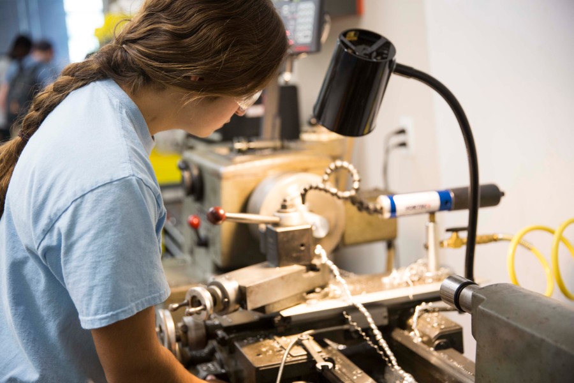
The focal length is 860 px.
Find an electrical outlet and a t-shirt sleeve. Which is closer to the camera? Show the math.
Electrical outlet: pixel (407, 133), depth ~ 238.9 cm
T-shirt sleeve: pixel (109, 252), depth ~ 129.0 cm
Comparison: 129.0 < 238.9
Closer: t-shirt sleeve
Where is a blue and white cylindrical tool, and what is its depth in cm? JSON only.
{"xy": [435, 200], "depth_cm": 176.2}
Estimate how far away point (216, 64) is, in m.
1.45
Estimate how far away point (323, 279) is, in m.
1.76
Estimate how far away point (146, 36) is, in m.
1.47
